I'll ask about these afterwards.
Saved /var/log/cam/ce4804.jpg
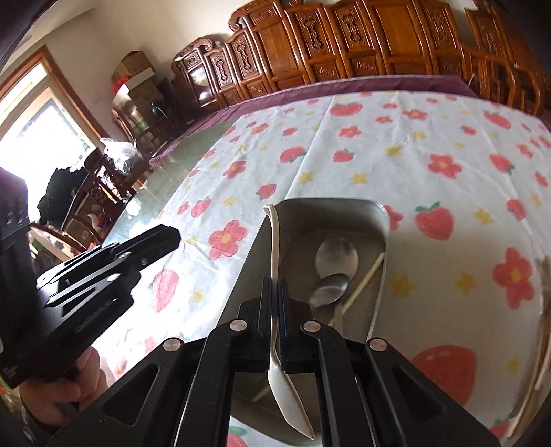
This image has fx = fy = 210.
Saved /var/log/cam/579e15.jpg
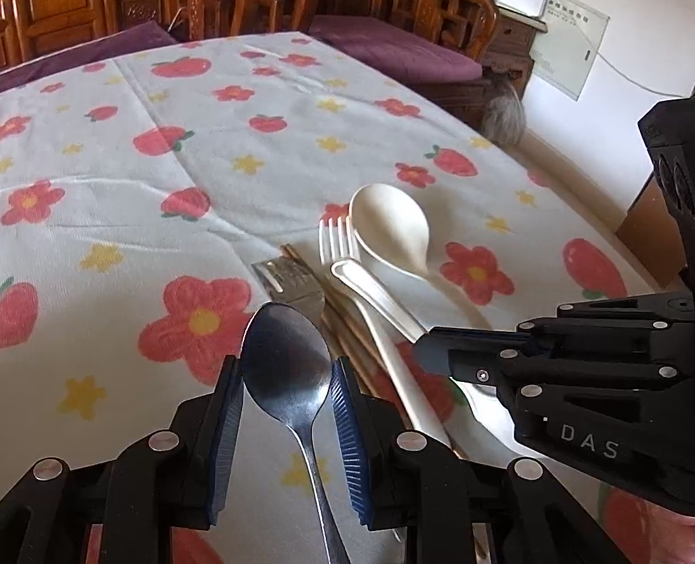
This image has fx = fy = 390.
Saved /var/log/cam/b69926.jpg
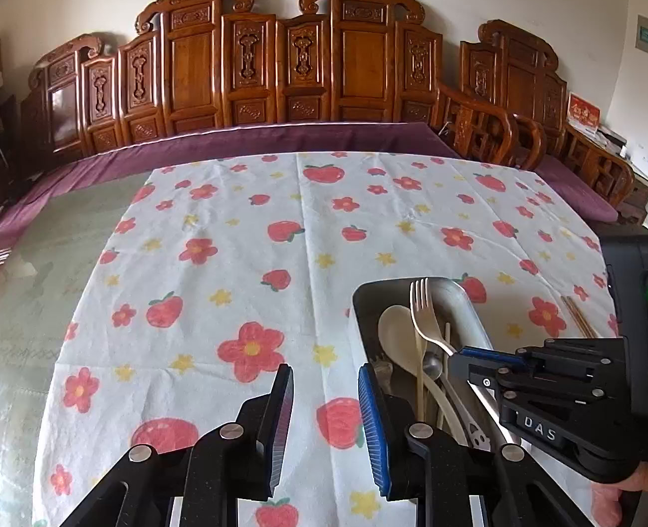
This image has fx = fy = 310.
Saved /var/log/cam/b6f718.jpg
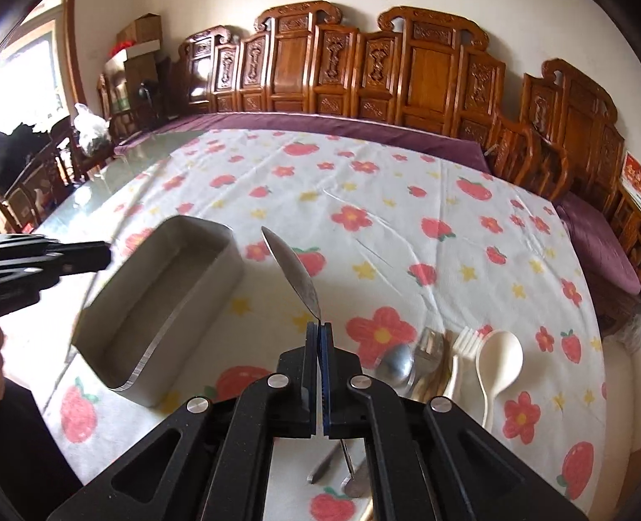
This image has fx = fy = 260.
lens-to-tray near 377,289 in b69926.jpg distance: 30 cm
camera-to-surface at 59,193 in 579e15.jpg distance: 23 cm
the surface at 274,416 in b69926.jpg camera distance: 8 cm
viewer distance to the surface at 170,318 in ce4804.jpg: 26 cm
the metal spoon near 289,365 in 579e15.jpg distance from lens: 13 cm
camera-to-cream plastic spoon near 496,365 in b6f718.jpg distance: 19 cm
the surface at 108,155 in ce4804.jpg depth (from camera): 134 cm
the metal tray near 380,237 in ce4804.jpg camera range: 20 cm
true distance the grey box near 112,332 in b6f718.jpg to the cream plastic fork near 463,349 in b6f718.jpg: 39 cm
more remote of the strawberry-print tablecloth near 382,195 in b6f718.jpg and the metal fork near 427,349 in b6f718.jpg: the strawberry-print tablecloth
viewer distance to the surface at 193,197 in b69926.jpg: 51 cm
